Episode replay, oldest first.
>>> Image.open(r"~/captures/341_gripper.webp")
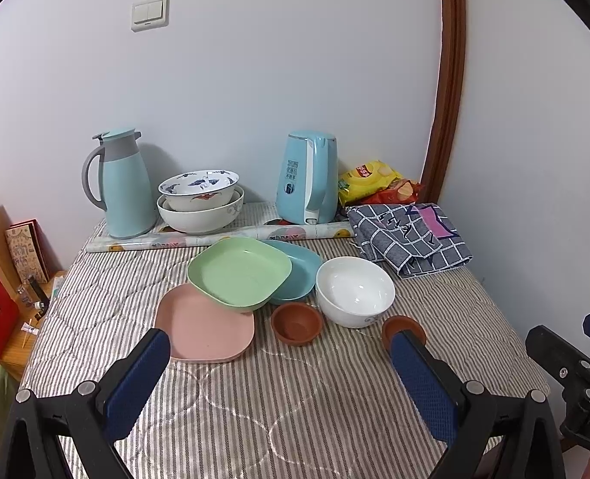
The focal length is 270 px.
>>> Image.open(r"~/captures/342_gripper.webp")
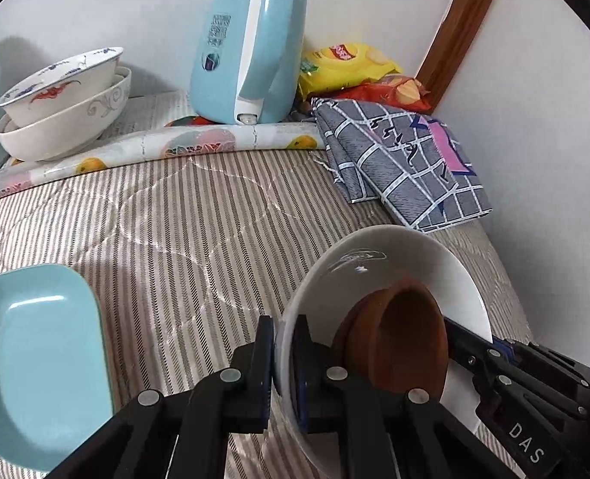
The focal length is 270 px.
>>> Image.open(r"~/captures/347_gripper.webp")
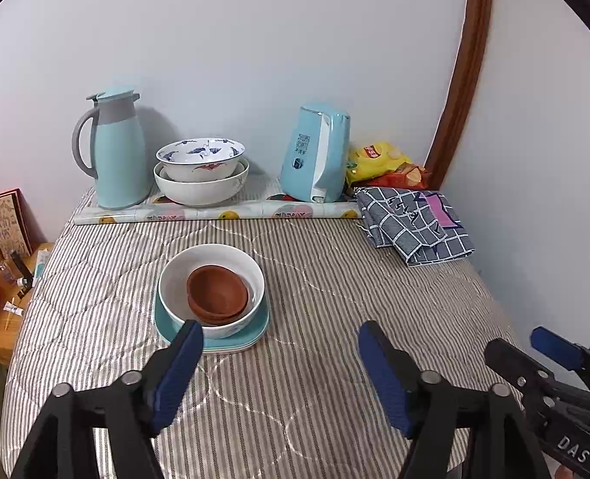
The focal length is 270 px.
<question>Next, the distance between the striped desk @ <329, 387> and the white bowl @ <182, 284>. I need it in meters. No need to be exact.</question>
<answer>0.22m</answer>
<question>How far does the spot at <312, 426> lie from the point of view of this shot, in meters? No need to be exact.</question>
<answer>0.24m</answer>
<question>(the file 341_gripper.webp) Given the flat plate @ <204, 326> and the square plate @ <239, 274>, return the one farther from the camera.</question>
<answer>the square plate</answer>
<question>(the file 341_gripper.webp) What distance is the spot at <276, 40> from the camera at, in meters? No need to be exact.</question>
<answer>0.50m</answer>
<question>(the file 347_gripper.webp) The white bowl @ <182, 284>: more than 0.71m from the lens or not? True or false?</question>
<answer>false</answer>
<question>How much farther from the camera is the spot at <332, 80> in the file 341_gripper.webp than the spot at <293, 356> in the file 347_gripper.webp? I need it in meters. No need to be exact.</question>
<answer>0.27m</answer>
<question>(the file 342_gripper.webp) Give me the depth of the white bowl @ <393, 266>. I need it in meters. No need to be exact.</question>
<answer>0.14m</answer>
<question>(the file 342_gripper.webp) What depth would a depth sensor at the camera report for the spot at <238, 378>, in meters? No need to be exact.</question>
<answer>0.07m</answer>
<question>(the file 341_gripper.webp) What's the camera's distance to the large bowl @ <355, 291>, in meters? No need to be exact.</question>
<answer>0.42m</answer>
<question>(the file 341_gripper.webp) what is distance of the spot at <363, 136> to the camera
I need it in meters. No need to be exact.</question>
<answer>0.68m</answer>
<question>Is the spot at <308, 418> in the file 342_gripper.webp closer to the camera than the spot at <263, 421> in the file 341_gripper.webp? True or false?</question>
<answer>true</answer>
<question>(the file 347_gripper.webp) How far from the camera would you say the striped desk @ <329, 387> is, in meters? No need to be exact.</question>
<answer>0.28m</answer>
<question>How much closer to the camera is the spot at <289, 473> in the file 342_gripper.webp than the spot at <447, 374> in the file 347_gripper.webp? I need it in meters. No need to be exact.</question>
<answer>0.18m</answer>
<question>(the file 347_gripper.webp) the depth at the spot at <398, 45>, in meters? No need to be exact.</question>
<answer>0.51m</answer>
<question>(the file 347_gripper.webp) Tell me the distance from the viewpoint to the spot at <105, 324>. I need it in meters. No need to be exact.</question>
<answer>0.28m</answer>
